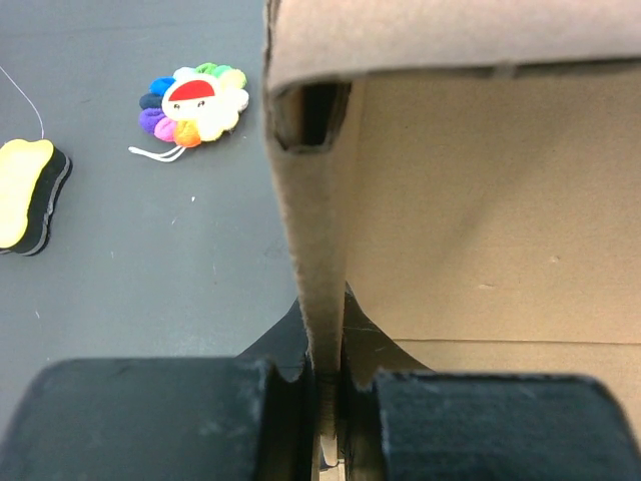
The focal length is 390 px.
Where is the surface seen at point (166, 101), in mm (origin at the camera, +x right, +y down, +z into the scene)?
(-101, -89, 247)

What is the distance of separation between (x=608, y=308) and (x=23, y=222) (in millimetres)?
311

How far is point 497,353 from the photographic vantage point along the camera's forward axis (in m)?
0.195

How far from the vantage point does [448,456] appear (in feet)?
0.095

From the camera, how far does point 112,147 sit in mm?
261

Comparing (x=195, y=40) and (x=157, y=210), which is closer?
(x=157, y=210)

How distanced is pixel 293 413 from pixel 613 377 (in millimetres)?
201

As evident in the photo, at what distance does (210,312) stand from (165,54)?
0.640ft

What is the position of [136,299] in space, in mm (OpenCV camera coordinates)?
(-109, 34, 225)

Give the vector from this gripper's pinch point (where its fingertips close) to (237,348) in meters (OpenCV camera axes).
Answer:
(-0.048, 0.039, 0.062)

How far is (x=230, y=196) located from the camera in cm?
24.1

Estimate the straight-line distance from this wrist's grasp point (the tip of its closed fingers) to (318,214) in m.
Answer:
0.098

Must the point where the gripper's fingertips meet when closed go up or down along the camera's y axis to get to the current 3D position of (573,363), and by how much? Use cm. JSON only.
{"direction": "down", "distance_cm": 4.1}

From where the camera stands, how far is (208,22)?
29.0cm

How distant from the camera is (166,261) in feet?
0.759

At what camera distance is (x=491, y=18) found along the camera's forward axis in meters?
0.045

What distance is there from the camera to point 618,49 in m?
0.042

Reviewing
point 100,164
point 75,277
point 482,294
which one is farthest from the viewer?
point 100,164

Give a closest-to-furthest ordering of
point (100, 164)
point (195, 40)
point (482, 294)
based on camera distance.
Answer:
point (482, 294), point (100, 164), point (195, 40)

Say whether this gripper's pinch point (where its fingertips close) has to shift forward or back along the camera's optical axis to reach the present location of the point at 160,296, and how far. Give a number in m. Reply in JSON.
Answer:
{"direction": "forward", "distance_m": 0.075}

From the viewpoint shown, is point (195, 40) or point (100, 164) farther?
point (195, 40)

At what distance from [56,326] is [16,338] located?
2.4 cm

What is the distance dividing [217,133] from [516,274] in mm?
184

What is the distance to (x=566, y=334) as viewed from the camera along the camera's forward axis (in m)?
0.188

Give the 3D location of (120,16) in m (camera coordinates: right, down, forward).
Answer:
(-0.159, -0.175, 0.301)

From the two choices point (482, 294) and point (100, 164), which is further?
point (100, 164)

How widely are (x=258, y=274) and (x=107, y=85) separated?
185mm
